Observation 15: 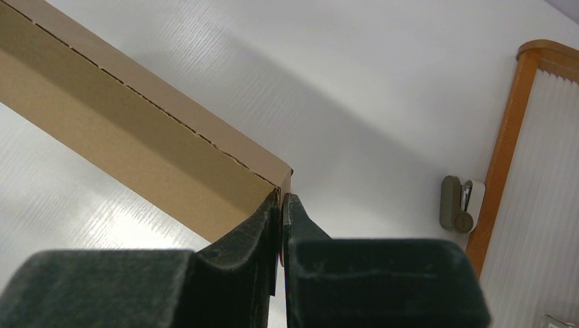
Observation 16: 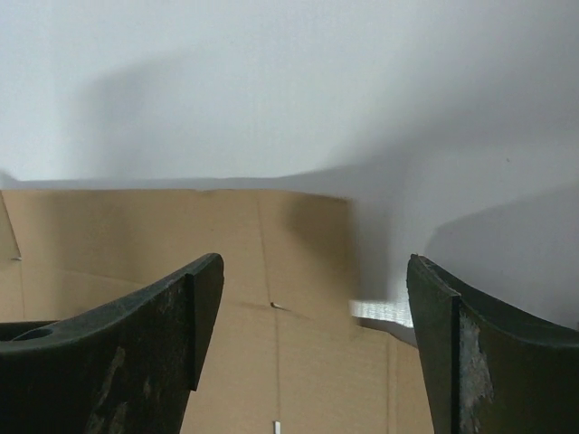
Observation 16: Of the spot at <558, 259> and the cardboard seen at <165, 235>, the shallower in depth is the spot at <558, 259>.
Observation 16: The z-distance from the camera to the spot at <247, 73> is 19.3 cm.
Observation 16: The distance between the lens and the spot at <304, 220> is 18.1 cm.
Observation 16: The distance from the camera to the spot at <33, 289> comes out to 32.1 cm.
